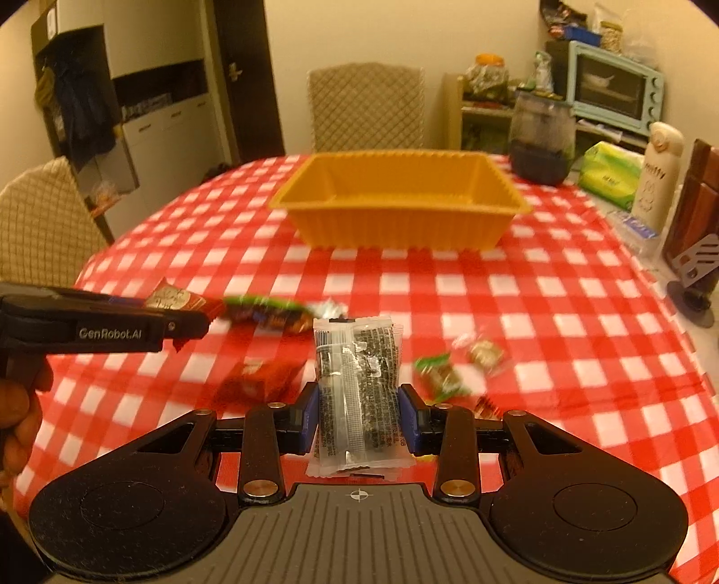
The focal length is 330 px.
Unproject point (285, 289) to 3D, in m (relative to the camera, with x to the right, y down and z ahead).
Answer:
(-0.075, -0.022, 0.338)

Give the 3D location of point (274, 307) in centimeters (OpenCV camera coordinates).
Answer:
(-7.0, -0.3, 27.4)

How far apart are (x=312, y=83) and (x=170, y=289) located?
1157 millimetres

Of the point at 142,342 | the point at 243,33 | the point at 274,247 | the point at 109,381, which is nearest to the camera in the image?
the point at 142,342

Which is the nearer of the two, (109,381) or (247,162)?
(109,381)

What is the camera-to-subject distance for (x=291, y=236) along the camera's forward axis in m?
0.412

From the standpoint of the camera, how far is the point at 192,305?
204 millimetres

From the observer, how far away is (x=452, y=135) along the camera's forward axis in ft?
3.499

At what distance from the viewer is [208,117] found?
8.324 ft

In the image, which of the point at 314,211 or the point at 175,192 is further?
the point at 175,192

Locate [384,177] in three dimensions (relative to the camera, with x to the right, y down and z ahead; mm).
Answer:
(39, -201, 477)

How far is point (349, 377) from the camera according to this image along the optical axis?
0.465 ft

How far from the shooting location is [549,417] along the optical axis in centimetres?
20.5

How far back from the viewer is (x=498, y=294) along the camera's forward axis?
1.010 feet

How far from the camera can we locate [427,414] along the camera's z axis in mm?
97

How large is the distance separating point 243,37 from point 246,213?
308.4cm

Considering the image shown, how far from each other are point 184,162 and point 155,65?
916 mm

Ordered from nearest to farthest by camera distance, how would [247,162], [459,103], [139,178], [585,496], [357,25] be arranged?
1. [585,496]
2. [459,103]
3. [357,25]
4. [139,178]
5. [247,162]

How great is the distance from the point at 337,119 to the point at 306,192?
0.895 m

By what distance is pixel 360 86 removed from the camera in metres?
1.035

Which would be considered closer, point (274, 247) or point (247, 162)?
point (274, 247)

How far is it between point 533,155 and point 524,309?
364mm

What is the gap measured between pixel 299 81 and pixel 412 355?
1451 mm
